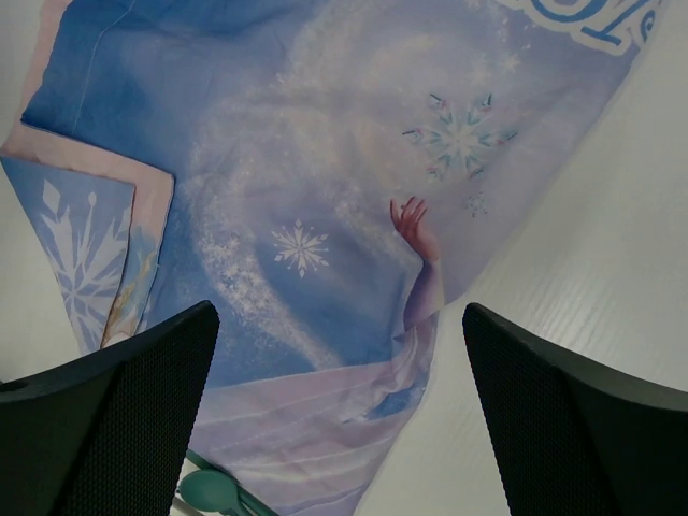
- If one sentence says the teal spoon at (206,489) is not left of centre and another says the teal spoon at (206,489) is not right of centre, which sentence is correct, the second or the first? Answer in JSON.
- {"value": "the second"}
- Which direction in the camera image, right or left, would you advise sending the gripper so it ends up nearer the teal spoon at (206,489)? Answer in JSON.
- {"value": "left"}
